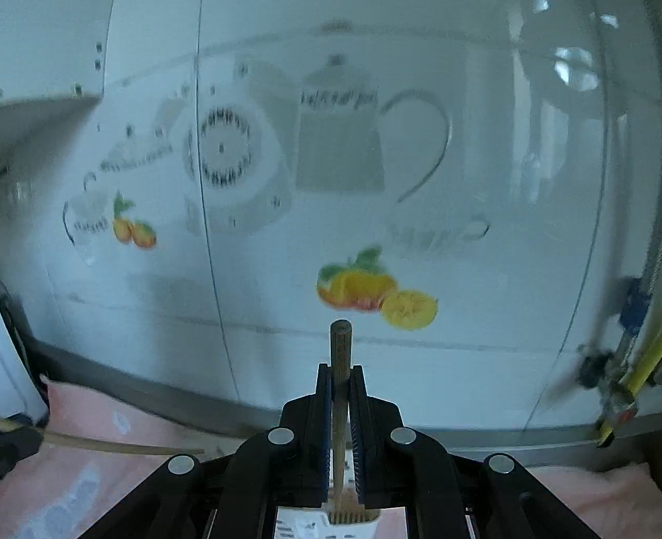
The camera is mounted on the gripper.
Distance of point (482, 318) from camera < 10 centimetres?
no
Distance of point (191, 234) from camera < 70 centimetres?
yes
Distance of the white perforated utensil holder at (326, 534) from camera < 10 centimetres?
no
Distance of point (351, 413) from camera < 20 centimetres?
yes
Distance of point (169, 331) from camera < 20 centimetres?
no
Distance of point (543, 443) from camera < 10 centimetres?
no
